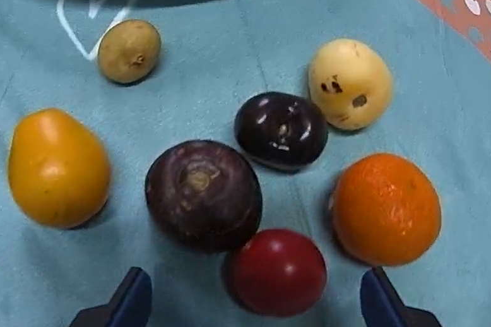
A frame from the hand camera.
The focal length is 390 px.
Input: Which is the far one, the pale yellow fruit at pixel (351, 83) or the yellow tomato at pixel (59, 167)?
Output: the pale yellow fruit
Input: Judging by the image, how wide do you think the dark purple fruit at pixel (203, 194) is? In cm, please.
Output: Around 4.1 centimetres, I'd say.
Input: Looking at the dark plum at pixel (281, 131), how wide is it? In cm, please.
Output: Just about 3.6 centimetres.
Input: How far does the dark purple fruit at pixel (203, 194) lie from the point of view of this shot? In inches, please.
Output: Roughly 5.1 inches.
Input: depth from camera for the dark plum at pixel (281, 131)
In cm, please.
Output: 13.8 centimetres.
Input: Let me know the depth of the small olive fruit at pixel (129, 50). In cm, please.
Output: 14.3 centimetres or so.
